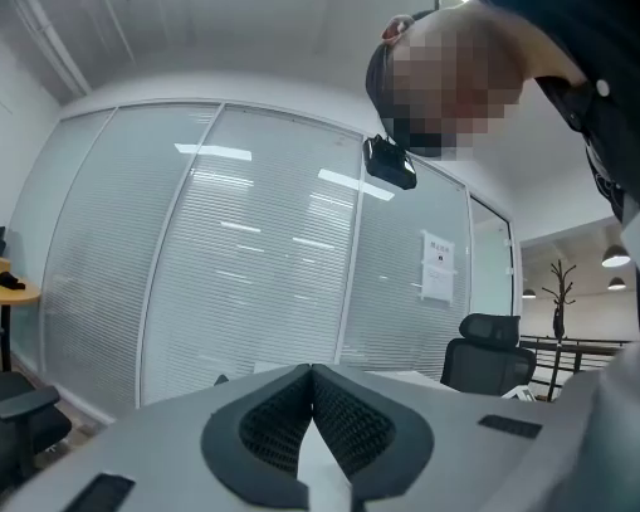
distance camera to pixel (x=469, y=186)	1518 mm
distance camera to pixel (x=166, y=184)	917 mm
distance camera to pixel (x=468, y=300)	1263 mm
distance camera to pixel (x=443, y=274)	1228 mm
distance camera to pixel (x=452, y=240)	1319 mm
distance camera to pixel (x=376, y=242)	1142 mm
